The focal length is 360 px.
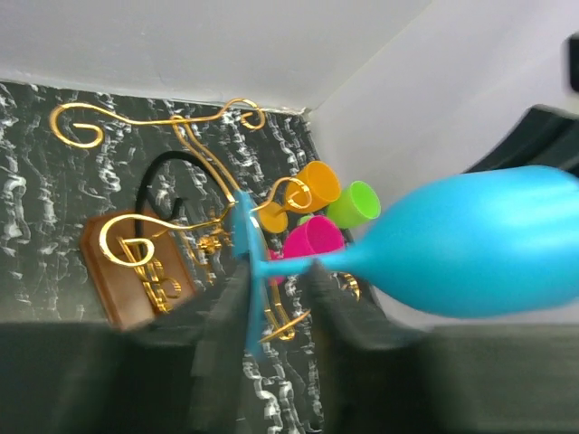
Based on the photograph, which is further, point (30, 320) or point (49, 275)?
point (49, 275)

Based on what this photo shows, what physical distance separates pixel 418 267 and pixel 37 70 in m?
0.677

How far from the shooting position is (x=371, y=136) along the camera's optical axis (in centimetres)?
88.1

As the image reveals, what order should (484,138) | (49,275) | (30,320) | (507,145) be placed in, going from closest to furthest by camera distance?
(507,145)
(30,320)
(49,275)
(484,138)

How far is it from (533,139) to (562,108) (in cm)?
49.0

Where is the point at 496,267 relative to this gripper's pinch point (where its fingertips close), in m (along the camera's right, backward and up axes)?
(0.094, -0.002, -0.002)

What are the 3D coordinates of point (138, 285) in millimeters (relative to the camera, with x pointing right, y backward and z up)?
(-216, -529, -99)

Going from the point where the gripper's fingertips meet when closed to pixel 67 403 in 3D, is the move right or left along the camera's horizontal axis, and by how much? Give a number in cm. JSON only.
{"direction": "left", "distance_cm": 1.6}

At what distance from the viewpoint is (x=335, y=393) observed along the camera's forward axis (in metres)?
0.063

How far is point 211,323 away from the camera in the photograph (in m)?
0.079

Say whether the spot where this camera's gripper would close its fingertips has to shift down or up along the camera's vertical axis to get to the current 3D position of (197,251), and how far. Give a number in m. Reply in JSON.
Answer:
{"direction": "down", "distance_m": 0.038}

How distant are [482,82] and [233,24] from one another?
48.7cm

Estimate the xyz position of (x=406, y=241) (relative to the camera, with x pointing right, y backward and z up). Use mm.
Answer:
(56, -159, -10)

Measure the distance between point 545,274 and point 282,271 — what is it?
0.375 feet

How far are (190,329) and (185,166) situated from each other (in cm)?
64.6

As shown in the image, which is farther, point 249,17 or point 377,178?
point 377,178

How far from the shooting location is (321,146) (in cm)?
98.2

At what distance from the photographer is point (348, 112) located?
0.933 metres

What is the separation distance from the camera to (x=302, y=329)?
692 millimetres

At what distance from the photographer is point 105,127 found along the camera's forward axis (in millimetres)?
618

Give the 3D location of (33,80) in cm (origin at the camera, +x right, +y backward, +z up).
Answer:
(-41.0, -57.5, 22.8)

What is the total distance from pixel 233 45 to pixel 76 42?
0.274 metres

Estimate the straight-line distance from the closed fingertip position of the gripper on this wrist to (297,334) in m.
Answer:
0.569

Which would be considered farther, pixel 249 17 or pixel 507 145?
pixel 249 17

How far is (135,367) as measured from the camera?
0.041 metres

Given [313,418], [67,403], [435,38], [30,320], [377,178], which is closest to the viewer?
[67,403]

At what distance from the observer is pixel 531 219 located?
15.6cm
